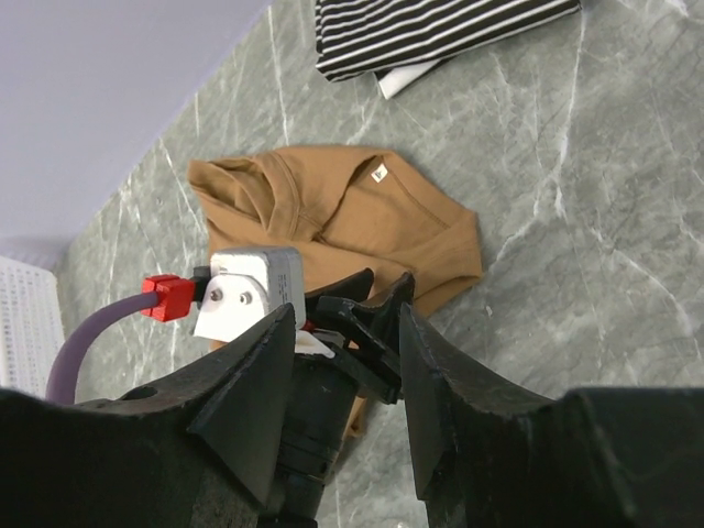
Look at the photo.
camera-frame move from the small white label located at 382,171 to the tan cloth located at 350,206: 2.9 cm left, 2.9 cm down and 1.6 cm forward
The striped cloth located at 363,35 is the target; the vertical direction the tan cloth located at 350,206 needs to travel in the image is up.
